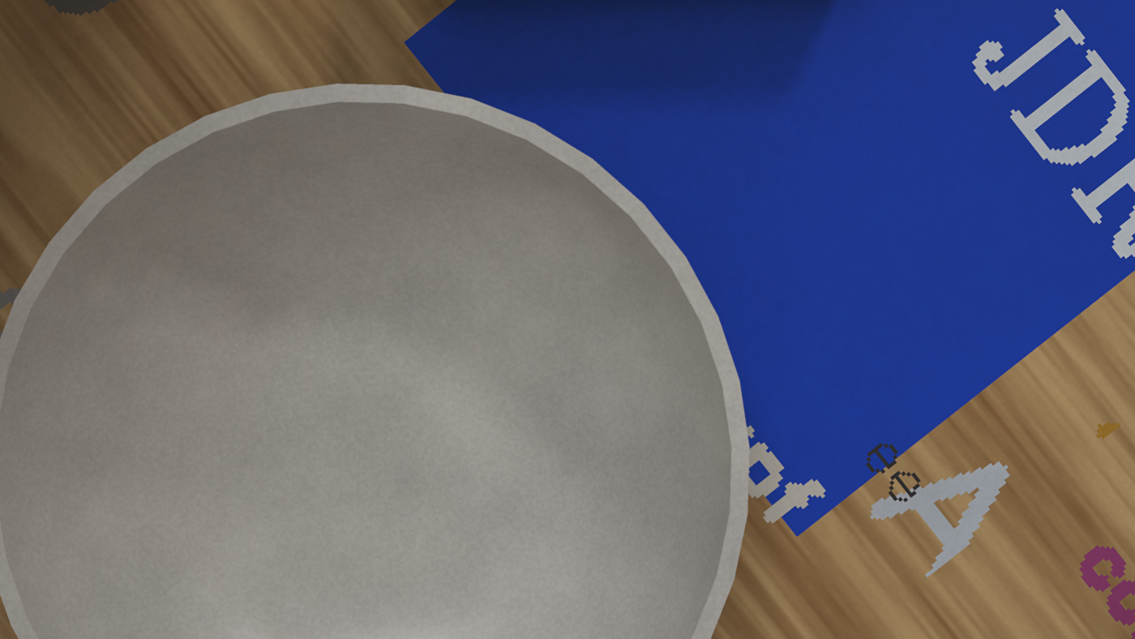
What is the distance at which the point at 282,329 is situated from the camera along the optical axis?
242mm

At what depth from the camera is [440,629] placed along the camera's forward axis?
9.56 inches

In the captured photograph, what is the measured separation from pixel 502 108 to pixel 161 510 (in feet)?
0.327

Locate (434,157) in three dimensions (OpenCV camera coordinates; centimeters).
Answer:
(-2.4, -2.9, 22.5)

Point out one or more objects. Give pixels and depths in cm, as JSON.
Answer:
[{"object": "bowl", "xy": [366, 391], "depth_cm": 24.2}]

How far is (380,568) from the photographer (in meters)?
0.243

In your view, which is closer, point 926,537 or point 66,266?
point 66,266

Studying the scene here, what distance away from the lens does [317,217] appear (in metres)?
0.235

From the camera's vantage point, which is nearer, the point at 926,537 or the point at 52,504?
the point at 52,504

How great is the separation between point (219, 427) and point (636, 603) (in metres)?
0.086

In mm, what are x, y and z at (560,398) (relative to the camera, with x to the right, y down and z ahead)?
(-1, 15, 242)

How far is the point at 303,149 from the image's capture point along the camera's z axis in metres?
0.223

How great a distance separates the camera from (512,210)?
0.230m

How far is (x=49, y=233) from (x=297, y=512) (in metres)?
0.072

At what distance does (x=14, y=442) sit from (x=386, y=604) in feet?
0.242

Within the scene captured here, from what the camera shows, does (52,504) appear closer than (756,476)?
Yes

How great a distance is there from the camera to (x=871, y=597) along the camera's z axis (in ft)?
0.812

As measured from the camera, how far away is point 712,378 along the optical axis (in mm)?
215
